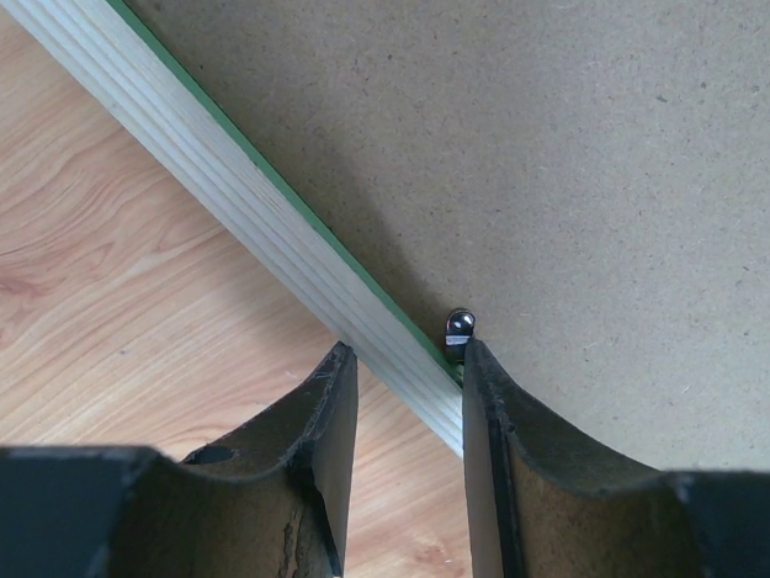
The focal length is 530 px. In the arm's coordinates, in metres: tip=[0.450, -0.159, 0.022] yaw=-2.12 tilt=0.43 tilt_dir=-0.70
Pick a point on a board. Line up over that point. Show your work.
Board: at (648, 171)
Going straight down, the gripper lands at: (410, 345)
Error right in the image ≈ 0.057 m
Error up in the image ≈ 0.050 m
Image right, in the arm's axes = (cos(yaw), sin(yaw)) = (cos(-2.12), sin(-2.12)) = (-0.522, -0.853)
Image up, in the arm's axes = (-sin(yaw), cos(yaw)) = (0.853, -0.522)
Move = error right × image right + error up × image up = 0.057 × (-0.522, -0.853) + 0.050 × (0.853, -0.522) = (0.013, -0.075) m
Goal = tip + move = (0.450, -0.159) + (0.013, -0.075) = (0.463, -0.234) m
Length of the move = √(0.013² + (-0.075)²) = 0.076 m
Lined up to begin with (within 0.02 m)? 0.076 ≥ 0.02, so no
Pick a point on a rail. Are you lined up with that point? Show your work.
Rail: at (242, 184)
Going straight down, the gripper lands at: (410, 345)
Error right in the image ≈ -0.037 m
Error up in the image ≈ 0.051 m
Image right, in the arm's axes = (cos(yaw), sin(yaw)) = (cos(-2.12), sin(-2.12)) = (-0.522, -0.853)
Image up, in the arm's axes = (-sin(yaw), cos(yaw)) = (0.853, -0.522)
Move = error right × image right + error up × image up = -0.037 × (-0.522, -0.853) + 0.051 × (0.853, -0.522) = (0.063, 0.005) m
Goal = tip + move = (0.450, -0.159) + (0.063, 0.005) = (0.513, -0.154) m
Length of the move = √(0.063² + 0.005²) = 0.063 m
Lined up (within 0.02 m)? 0.063 ≥ 0.02, so no
